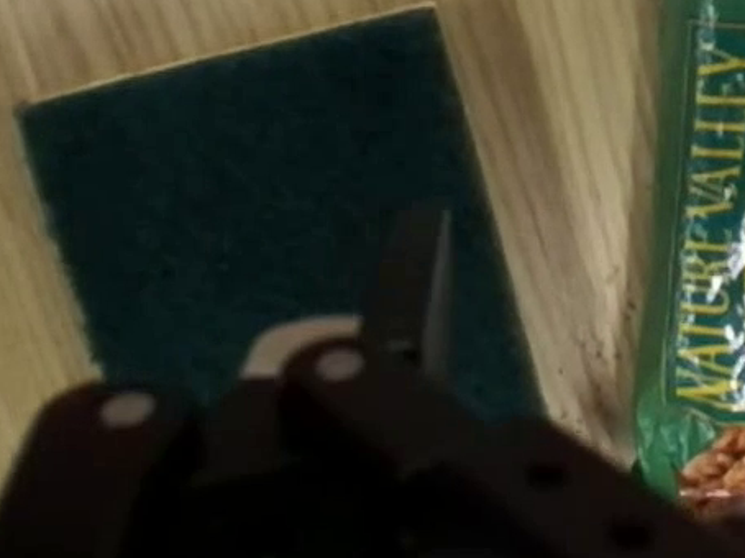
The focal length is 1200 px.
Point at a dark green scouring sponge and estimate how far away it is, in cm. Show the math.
Position in the image: (233, 164)
Endpoints: (82, 307), (488, 206)
Apparent size = sqrt((488 - 82)^2 + (307 - 206)^2) = 418 px
Real size: about 6.9 cm
Distance from the camera = focal length * real size / apparent size = 1200 * 6.9 / 418 = 19.8 cm
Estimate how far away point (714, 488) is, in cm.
20.6
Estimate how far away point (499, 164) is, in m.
0.212
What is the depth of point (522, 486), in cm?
8.8
